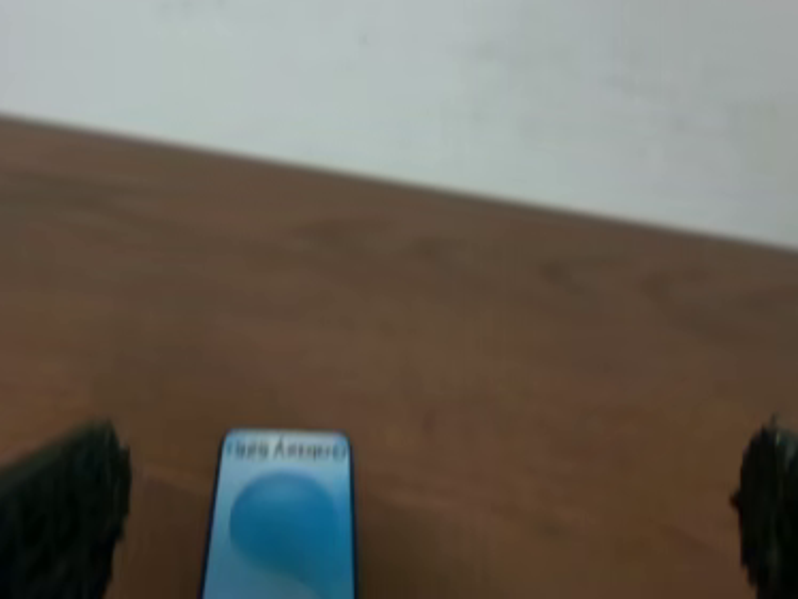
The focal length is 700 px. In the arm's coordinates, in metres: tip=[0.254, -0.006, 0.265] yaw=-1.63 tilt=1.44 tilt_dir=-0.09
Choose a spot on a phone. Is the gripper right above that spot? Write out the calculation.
Phone: at (280, 527)
Going straight down, the gripper lands: below the picture
Gap right in the picture ~ -0.027 m
Gap up in the picture ~ 0.149 m
Picture right, in the arm's axes = (cos(yaw), sin(yaw)) = (cos(-1.63), sin(-1.63)) = (-0.059, -0.998)
Picture up, in the arm's axes = (-sin(yaw), cos(yaw)) = (0.998, -0.059)
Move = gap right * picture right + gap up * picture up = -0.027 * (-0.059, -0.998) + 0.149 * (0.998, -0.059) = (0.150, 0.018) m
Goal = tip + move = (0.254, -0.006) + (0.150, 0.018) = (0.404, 0.012) m
Distance to move = sqrt(0.150**2 + 0.018**2) = 0.151 m
Lined up (within 0.02 m)? 0.151 >= 0.02, so no
